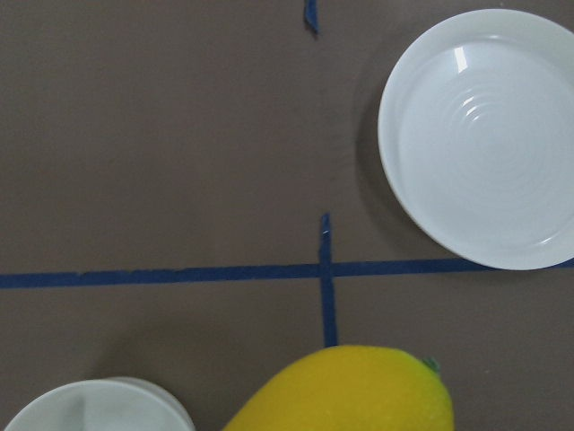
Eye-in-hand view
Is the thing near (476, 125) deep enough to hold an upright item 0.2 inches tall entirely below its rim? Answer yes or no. yes
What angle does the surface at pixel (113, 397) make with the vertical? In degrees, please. 64
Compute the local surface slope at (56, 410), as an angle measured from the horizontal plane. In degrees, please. 60
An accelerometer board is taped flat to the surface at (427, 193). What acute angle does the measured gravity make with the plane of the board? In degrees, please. 85
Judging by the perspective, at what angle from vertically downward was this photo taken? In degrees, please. 5
